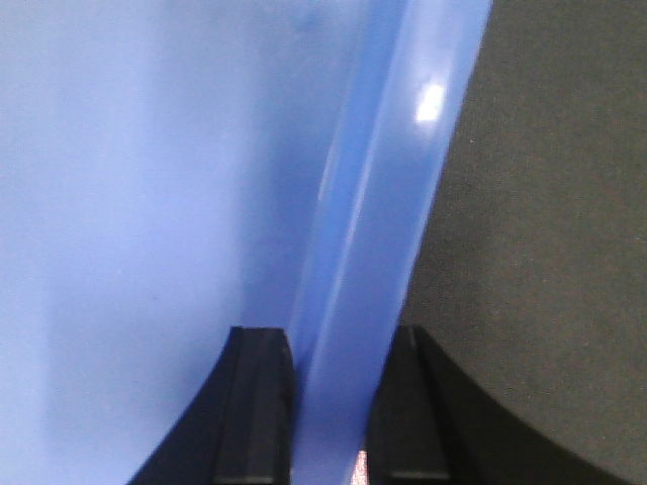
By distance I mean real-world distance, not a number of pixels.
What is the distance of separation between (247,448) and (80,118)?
10.6 centimetres

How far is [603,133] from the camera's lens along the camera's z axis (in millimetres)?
303

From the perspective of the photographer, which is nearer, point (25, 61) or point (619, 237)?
point (25, 61)

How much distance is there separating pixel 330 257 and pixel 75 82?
8.6 centimetres

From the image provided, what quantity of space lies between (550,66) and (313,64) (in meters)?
0.205

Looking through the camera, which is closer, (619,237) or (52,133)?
(52,133)

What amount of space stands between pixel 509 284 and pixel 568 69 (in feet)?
0.429

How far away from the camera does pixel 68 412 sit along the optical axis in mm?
154

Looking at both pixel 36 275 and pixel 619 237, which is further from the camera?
pixel 619 237

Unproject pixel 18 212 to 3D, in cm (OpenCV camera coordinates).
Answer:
(-8.6, -0.4, 14.2)

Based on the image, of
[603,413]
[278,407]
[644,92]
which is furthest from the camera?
[644,92]

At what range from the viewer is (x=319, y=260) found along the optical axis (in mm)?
140

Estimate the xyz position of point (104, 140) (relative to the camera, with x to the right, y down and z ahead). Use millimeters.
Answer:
(-61, -24, 140)

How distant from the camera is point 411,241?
3.63 inches

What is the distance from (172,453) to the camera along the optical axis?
0.070m

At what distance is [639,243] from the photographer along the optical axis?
31.8 cm

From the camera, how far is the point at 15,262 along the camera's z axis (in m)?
0.145

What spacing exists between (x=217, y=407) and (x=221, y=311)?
0.238ft

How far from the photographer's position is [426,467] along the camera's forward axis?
0.071 meters

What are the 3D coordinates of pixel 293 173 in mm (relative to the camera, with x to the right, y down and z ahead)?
(-8, -15, 144)

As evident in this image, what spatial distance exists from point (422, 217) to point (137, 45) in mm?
95

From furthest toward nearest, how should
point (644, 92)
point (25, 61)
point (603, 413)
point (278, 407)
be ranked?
point (644, 92) > point (603, 413) > point (25, 61) > point (278, 407)

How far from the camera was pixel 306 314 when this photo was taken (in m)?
0.136
